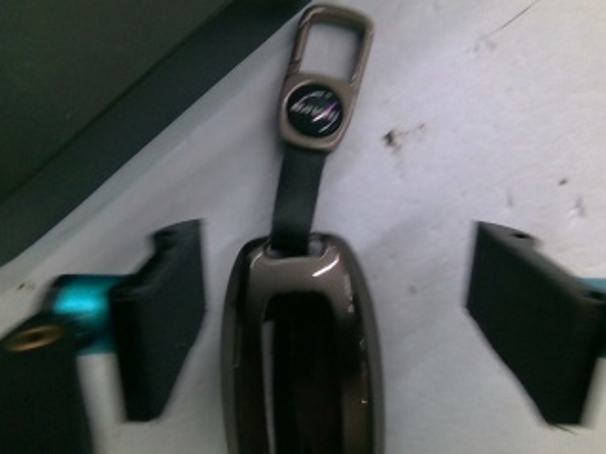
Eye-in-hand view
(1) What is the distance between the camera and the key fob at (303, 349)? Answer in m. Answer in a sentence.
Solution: The key fob at (303, 349) sits 0.105 m from the camera.
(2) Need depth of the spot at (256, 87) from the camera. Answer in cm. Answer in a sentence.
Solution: Measured from the camera, the spot at (256, 87) is 12.2 cm away.
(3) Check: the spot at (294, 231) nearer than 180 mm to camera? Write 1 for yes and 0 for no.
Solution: 1
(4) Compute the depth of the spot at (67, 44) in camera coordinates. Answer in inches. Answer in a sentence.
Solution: In this image, the depth of the spot at (67, 44) is roughly 4.7 in.
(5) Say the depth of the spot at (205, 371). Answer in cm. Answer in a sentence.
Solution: The spot at (205, 371) has a depth from the camera of 12.0 cm.
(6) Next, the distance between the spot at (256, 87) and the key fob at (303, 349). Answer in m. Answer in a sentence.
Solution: The 3D distance between the spot at (256, 87) and the key fob at (303, 349) comes to 0.076 m.
